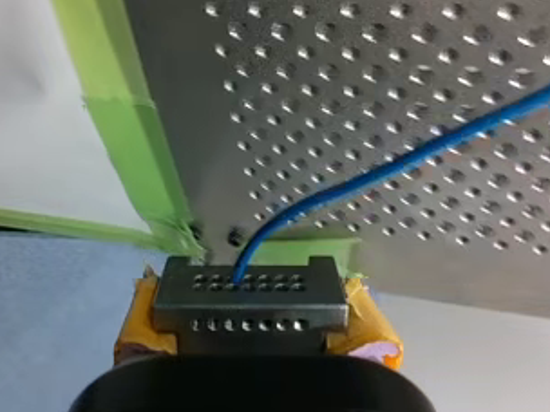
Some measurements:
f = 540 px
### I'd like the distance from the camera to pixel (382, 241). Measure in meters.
0.343 m

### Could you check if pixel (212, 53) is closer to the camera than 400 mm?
yes

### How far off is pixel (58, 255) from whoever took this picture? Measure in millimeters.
460 mm

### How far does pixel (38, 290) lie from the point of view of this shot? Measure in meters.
0.488 m

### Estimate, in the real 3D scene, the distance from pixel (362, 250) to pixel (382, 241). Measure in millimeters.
17 mm

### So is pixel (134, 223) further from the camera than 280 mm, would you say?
yes

